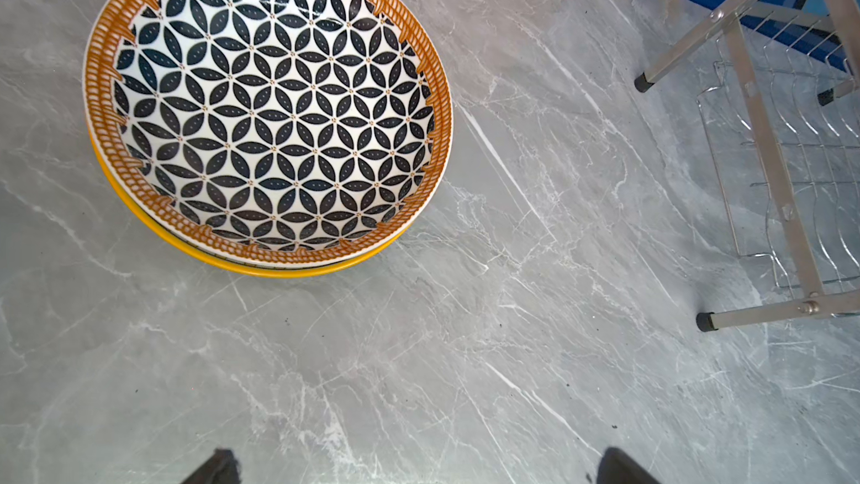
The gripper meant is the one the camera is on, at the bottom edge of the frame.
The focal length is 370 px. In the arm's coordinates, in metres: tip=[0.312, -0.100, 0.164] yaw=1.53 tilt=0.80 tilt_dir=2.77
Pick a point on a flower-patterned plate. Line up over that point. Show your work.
Flower-patterned plate: at (265, 87)
Spot straight below the gripper: (347, 412)
Error right in the picture ≈ -0.066 m
Error up in the picture ≈ 0.195 m
Picture right, in the arm's axes = (cos(yaw), sin(yaw)) = (cos(1.53), sin(1.53)) = (0.041, 0.999)
Picture up, in the arm's axes = (-sin(yaw), cos(yaw)) = (-0.999, 0.041)
Move = error right × picture right + error up × picture up = -0.066 × (0.041, 0.999) + 0.195 × (-0.999, 0.041) = (-0.198, -0.058) m
New position = tip + move = (0.312, -0.100) + (-0.198, -0.058) = (0.114, -0.158) m
Distance to move = √((-0.198)² + (-0.058)²) = 0.206 m
Already lined up (within 0.02 m)? 0.206 ≥ 0.02, so no
